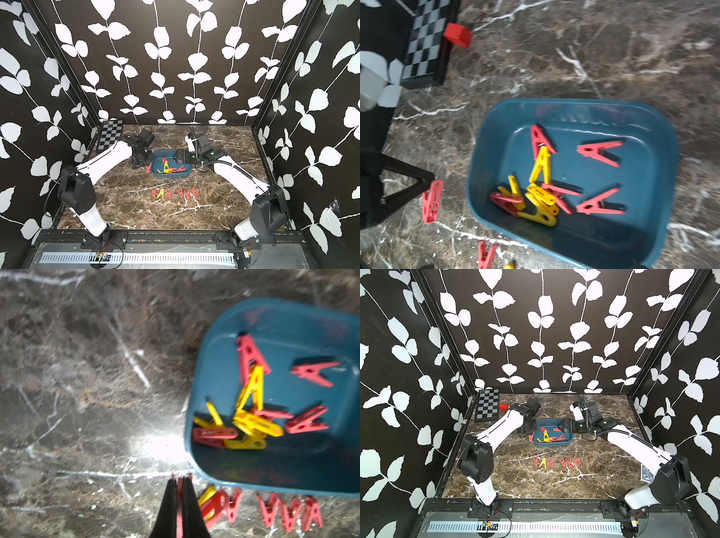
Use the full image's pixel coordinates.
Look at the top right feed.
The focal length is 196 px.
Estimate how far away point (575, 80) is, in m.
0.30
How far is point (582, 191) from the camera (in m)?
0.27
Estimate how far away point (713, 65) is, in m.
0.23
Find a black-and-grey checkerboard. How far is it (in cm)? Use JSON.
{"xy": [428, 38], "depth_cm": 47.4}
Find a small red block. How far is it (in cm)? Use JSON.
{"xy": [458, 34], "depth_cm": 42.0}
